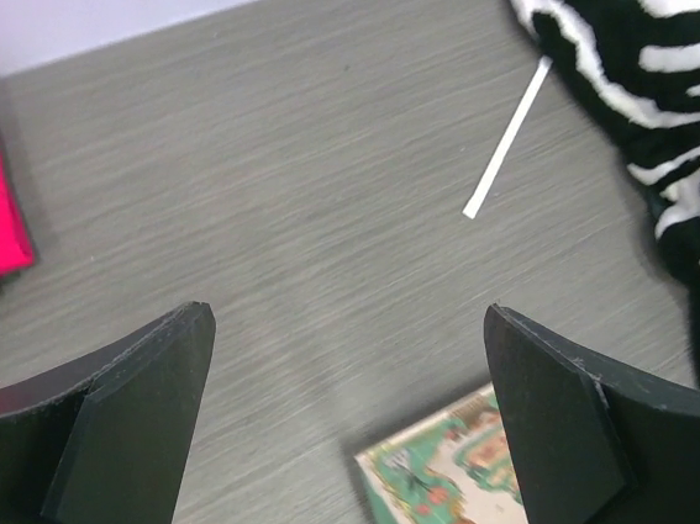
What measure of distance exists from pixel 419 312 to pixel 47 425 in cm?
43.4

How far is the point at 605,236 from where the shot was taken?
53.6 cm

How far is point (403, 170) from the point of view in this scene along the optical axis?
52.9 cm

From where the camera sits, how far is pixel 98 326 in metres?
0.45

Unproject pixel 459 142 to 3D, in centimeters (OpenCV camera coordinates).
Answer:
(12.5, -13.6, 54.6)

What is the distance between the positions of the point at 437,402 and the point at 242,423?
7.24 inches

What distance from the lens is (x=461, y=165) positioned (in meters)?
0.54

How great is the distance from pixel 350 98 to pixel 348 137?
0.05m

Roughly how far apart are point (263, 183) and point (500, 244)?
0.854ft

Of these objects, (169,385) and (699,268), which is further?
(699,268)

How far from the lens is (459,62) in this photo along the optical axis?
575 mm

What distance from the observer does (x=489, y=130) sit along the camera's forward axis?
0.56 meters

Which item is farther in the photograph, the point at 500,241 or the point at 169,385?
the point at 500,241

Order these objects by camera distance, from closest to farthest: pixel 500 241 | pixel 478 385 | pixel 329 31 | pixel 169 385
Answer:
pixel 169 385 < pixel 478 385 < pixel 500 241 < pixel 329 31

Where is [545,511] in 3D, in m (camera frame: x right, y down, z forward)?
(0.042, 0.054, 0.104)

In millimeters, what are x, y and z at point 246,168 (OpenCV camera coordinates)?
(-108, -98, 508)

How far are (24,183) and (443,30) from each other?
49.4cm

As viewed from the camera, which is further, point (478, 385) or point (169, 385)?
point (478, 385)

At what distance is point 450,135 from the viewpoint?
1.795 ft

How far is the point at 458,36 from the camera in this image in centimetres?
58.5

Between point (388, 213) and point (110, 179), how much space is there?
0.28 meters

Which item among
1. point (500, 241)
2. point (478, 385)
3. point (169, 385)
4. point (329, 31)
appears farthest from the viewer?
point (329, 31)

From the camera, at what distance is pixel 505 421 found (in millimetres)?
131
